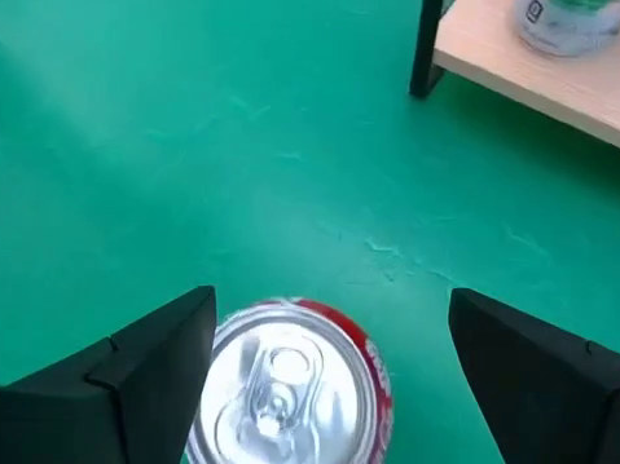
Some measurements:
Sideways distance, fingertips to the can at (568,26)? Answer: 12.8 cm right
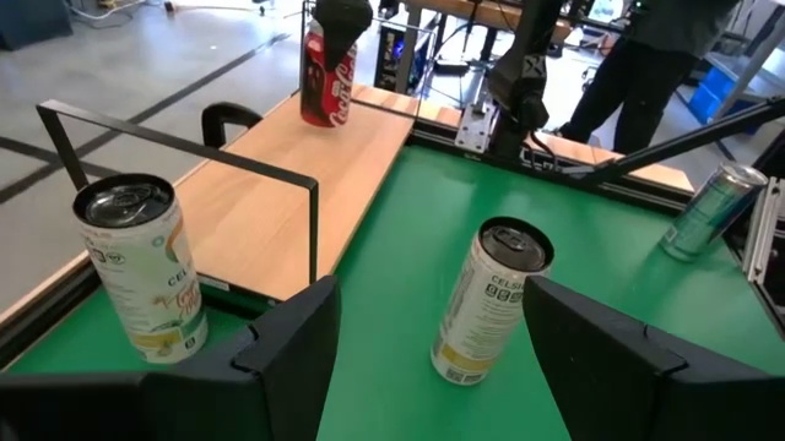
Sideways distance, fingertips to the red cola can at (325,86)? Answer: 9.9 cm left
